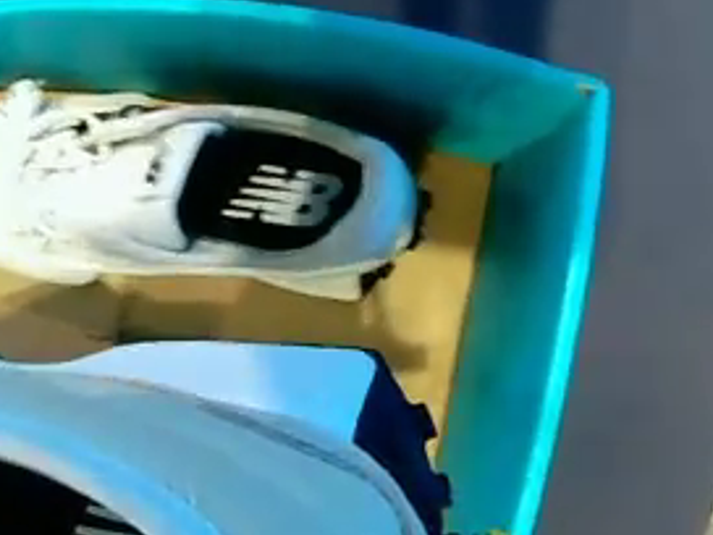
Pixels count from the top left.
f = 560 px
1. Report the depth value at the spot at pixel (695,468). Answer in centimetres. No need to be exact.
35 centimetres
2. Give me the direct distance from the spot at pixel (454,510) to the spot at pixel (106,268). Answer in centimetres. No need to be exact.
22 centimetres
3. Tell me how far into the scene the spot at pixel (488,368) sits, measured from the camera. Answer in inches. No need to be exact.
11 inches
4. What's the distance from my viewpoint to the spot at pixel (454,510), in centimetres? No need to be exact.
28 centimetres
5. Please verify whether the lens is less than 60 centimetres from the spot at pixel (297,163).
yes
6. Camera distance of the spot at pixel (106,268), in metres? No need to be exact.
0.25 metres
